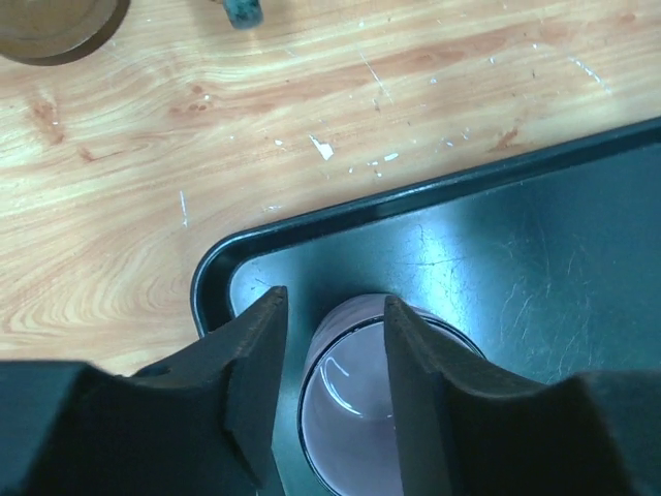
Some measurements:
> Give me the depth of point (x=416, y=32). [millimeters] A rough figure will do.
248 millimetres.
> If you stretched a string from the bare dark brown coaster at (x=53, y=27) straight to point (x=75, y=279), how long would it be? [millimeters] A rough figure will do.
147 millimetres.
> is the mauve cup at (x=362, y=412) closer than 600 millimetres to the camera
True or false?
True.
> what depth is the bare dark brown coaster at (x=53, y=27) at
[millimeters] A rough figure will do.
229 millimetres.
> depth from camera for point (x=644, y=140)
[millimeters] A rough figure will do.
249 millimetres.
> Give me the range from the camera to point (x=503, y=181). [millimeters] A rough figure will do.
249 millimetres.
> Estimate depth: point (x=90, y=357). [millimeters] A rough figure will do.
248 millimetres.
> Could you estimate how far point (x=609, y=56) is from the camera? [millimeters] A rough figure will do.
255 millimetres.
